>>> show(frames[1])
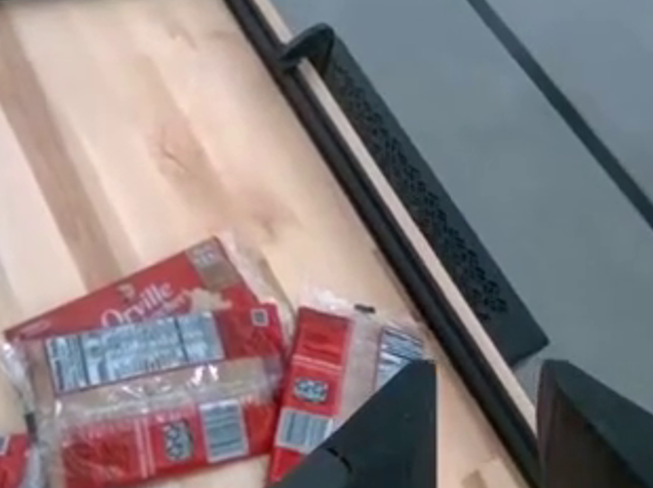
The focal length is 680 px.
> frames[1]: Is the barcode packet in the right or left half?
left
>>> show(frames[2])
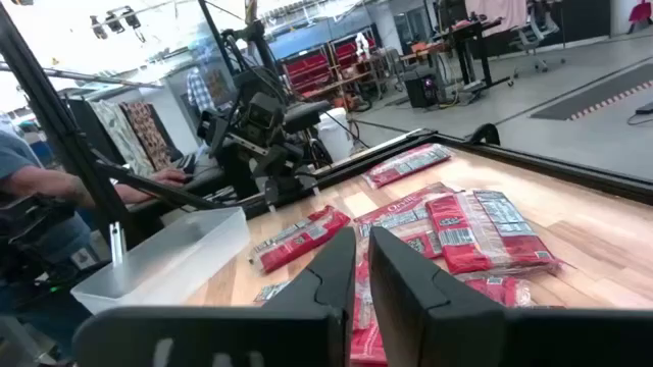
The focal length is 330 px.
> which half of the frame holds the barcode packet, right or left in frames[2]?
right
